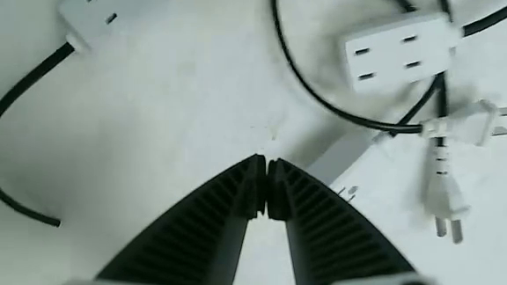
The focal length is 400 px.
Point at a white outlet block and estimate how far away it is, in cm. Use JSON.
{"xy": [401, 53], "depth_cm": 18.3}
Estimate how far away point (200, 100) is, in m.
0.208
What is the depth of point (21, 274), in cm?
23.4
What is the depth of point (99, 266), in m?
0.235
